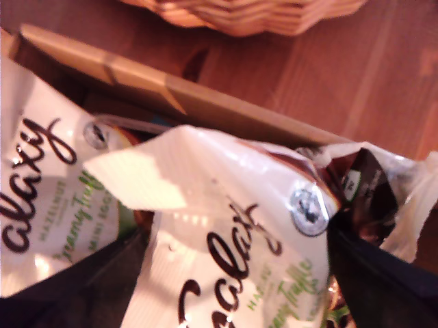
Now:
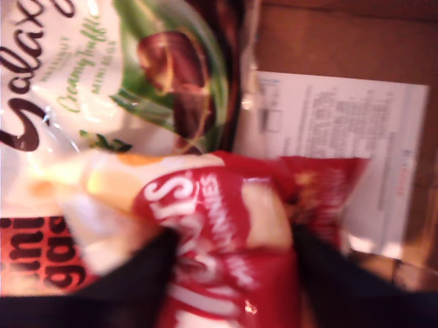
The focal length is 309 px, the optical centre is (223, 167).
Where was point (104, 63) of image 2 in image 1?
[101, 219]
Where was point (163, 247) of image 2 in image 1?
on the gripper
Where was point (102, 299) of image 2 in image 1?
on the gripper
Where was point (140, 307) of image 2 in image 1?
on the gripper
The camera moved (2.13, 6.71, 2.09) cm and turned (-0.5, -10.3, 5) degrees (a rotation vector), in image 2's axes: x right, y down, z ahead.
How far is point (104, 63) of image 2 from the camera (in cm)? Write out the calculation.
In image 1: (101, 219)
Lens distortion: small
Without the rotation = (101, 219) rotated by (0.5, 10.3, -5) degrees = (166, 221)
Disparity in y = 221 - 63 = 158 px
Pixels from centre = 221 - 167 = 54 px
Depth = (focal length · move down - pixels from centre · move ahead) / disparity = (309 · 6.71 - 54 · 2.09) / 158 = (2073.39 - 112.86) / 158 = 1960.53 / 158 = 12.4 cm
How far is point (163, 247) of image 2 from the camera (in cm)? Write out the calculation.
In image 1: it moves with the camera, so can't triangulate
Depth ≈ 10.9 cm
